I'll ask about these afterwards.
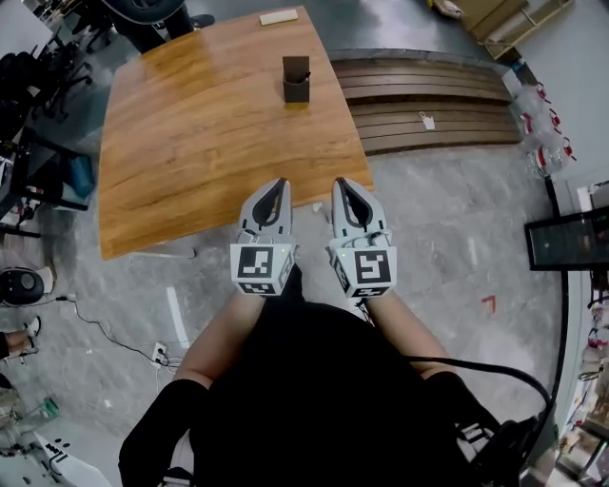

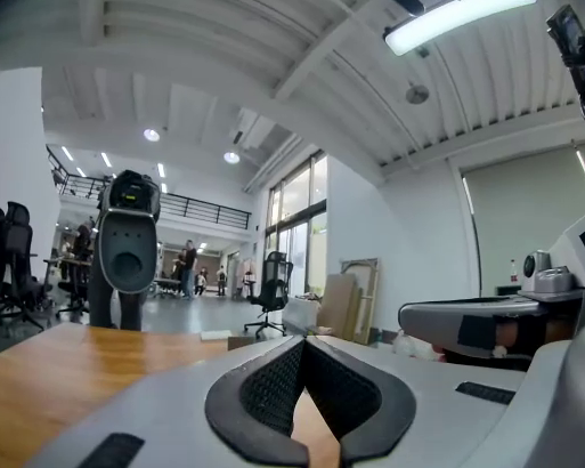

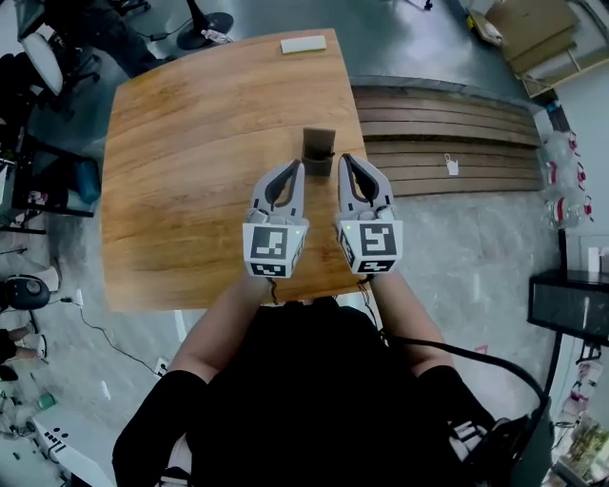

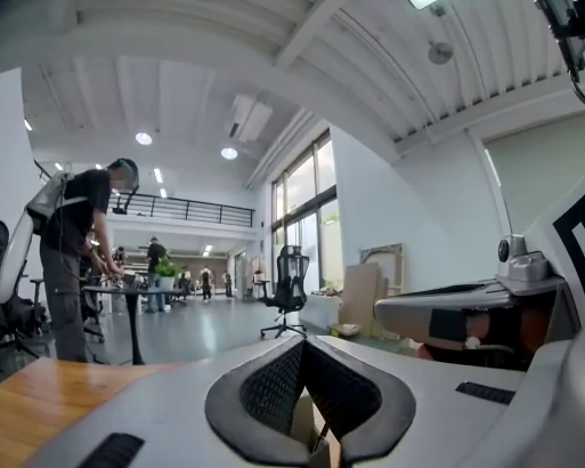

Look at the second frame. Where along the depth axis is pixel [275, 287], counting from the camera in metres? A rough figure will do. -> Approx. 2.3 metres.
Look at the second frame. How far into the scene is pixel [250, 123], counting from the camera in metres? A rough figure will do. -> Approx. 4.5 metres.
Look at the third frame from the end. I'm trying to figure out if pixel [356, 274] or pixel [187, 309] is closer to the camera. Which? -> Pixel [356, 274].
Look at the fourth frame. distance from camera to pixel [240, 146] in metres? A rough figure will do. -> Approx. 5.5 metres.
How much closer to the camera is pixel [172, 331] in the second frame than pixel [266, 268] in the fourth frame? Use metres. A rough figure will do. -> 3.4 metres.
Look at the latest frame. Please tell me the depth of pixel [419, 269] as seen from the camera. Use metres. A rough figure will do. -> Approx. 1.8 metres.
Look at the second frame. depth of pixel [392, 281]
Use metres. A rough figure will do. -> Approx. 2.1 metres.
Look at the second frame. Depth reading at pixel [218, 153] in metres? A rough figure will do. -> Approx. 5.8 metres.
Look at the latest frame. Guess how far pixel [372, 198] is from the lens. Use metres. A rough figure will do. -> Approx. 2.5 metres.
